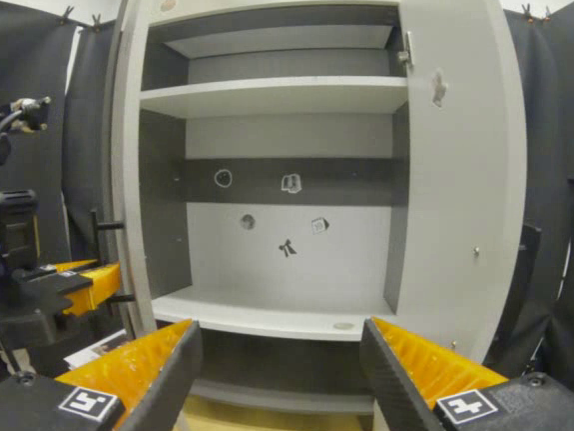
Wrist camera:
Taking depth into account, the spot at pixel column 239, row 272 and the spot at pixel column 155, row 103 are 37.5 centimeters apart.
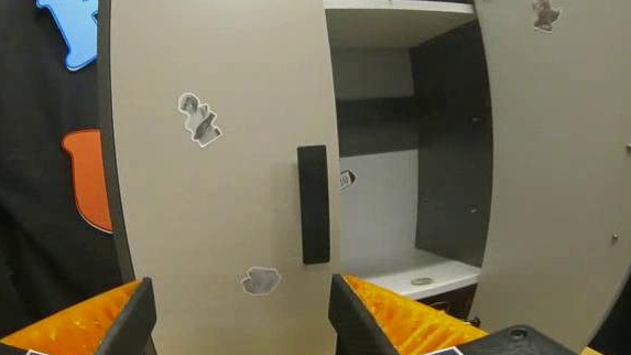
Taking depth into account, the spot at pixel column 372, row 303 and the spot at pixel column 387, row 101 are 62.0 centimeters apart.
